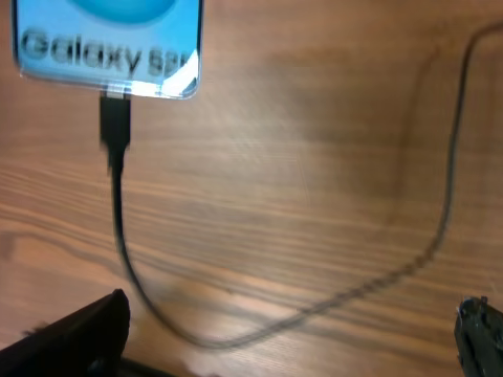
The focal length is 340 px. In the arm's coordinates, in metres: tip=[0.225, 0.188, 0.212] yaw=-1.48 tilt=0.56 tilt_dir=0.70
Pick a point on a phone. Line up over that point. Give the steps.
Phone: pixel (118, 46)
Spot straight below the gripper: (379, 231)
Error right in the picture: about -0.082 m
Error up in the picture: about 0.094 m
Picture right, in the arm's axes = (cos(yaw), sin(yaw)) = (cos(-1.48), sin(-1.48)) = (0.091, -0.996)
Picture up, in the arm's axes = (-sin(yaw), cos(yaw)) = (0.996, 0.091)
Move = error right * picture right + error up * picture up = -0.082 * (0.091, -0.996) + 0.094 * (0.996, 0.091) = (0.086, 0.090) m
Goal = tip + move = (0.225, 0.188) + (0.086, 0.090) = (0.311, 0.278) m
Length of the move = sqrt(0.086^2 + 0.090^2) = 0.124 m
Lined up to begin with (within 0.02 m)? 0.124 >= 0.02, so no
